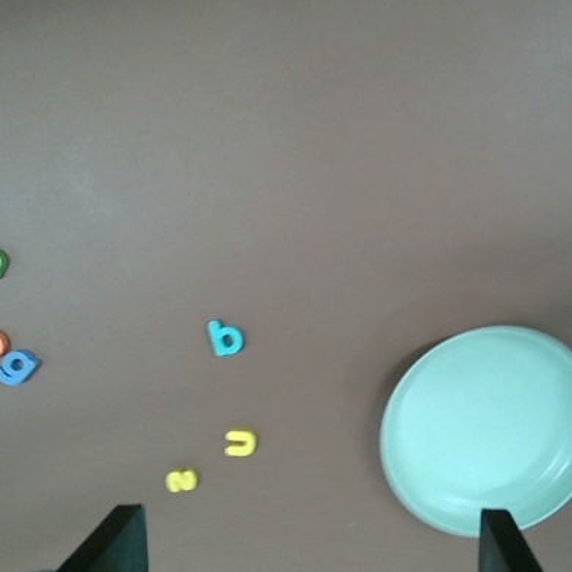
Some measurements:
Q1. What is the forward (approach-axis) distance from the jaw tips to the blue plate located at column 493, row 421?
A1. 13.9 inches.

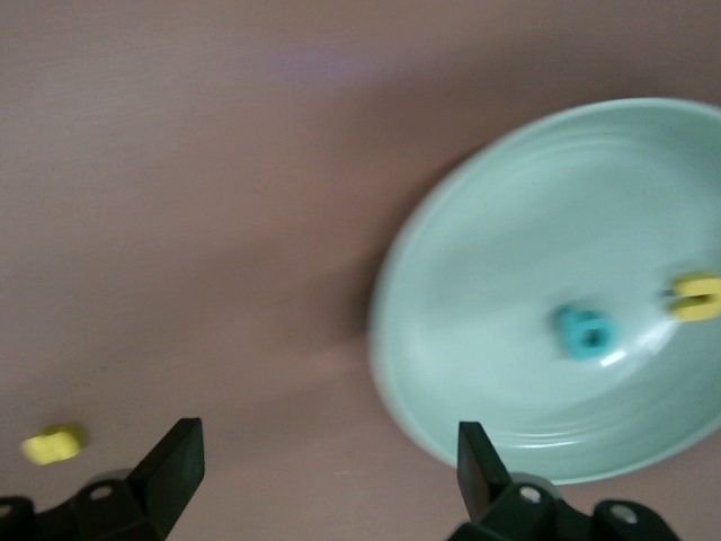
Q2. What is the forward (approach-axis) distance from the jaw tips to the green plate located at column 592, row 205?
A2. 1.8 inches.

